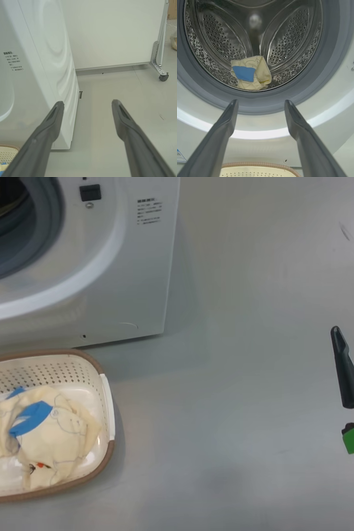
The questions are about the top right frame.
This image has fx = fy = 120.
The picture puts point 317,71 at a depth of 25 cm.
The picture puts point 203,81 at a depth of 27 cm.
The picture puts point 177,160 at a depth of 46 cm.
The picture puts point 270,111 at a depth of 31 cm.
